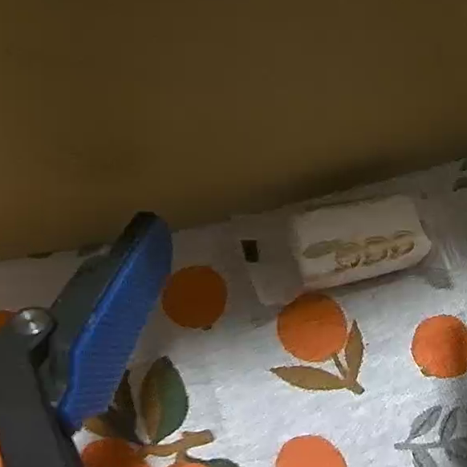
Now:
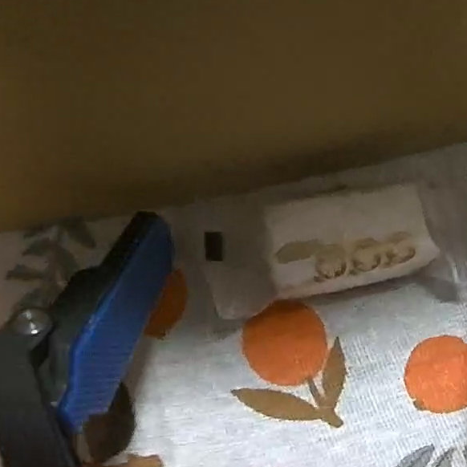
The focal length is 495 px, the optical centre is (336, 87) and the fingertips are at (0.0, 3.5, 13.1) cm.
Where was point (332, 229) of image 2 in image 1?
[348, 230]
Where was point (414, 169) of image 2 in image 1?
[411, 184]
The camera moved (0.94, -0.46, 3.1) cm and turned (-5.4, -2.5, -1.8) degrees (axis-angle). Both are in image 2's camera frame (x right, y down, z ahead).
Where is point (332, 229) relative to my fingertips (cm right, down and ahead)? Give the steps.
Match in image 1: (348, 230)
Lens distortion: small
Without the rotation = (348, 230) rotated by (5.4, 2.5, 1.8) degrees = (365, 181)
Disparity in y = 181 - 229 = -48 px
Pixels from centre = 181 - 87 = 94 px
Depth = (focal length · move down - pixels from centre · move ahead) / disparity = (495 · (-0.46) - 94 · 3.1) / (-48) = (-227.7 - 291.4) / (-48) = -519.1 / (-48) = 10.8 cm
Right of the camera = (x - centre x) · depth / focal length = (332 - 336) · 10.8 / 495 = -0.1 cm
Down from the camera = (y - centre y) · depth / focal length = (229 - 87) · 10.8 / 495 = 3.1 cm
From the fingertips = (right, down, depth) - fingertips = (-0.1, 3.1, 10.8) - (0.0, 3.5, 13.1) = (-0.1, -0.4, -2.3) cm
Between the fingers? yes
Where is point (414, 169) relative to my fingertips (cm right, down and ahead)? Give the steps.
Match in image 1: (411, 184)
Lens distortion: small
Without the rotation = (411, 184) rotated by (5.4, 2.5, 1.8) degrees = (430, 139)
Disparity in y = 139 - 169 = -30 px
Pixels from centre = 139 - 87 = 52 px
Depth = (focal length · move down - pixels from centre · move ahead) / disparity = (495 · (-0.46) - 52 · 3.1) / (-30) = (-227.7 - 161.2) / (-30) = -388.9 / (-30) = 13.0 cm
Right of the camera = (x - centre x) · depth / focal length = (414 - 336) · 13.0 / 495 = 2.0 cm
Down from the camera = (y - centre y) · depth / focal length = (169 - 87) · 13.0 / 495 = 2.2 cm
From the fingertips = (right, down, depth) - fingertips = (2.0, 2.2, 13.0) - (0.0, 3.5, 13.1) = (2.0, -1.3, -0.1) cm
Between the fingers? maybe
